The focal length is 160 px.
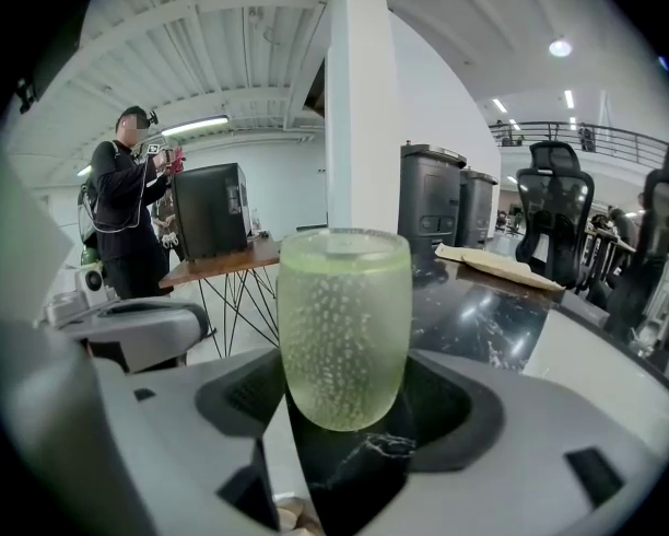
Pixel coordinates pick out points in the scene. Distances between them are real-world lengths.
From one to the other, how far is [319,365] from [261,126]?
169.41 inches

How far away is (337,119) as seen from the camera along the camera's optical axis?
59.1cm

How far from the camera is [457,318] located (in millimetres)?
155

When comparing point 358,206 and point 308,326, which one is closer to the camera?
point 308,326

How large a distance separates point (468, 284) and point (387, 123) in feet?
2.37

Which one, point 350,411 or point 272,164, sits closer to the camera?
point 350,411

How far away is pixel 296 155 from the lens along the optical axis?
3.41 m

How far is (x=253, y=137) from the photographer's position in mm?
2754

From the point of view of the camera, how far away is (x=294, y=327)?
65mm

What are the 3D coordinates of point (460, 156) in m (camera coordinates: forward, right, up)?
(0.793, 0.818, 0.729)

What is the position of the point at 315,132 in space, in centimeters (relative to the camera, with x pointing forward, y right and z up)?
(302.4, -43.5, 295.5)

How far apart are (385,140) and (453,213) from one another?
78.1 centimetres

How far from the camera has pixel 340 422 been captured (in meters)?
0.07

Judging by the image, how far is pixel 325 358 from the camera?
61 millimetres

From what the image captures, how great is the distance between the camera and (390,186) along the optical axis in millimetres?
662

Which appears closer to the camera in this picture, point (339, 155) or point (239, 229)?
point (339, 155)

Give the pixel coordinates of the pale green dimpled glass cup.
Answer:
(343, 325)

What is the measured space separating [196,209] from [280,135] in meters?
3.39
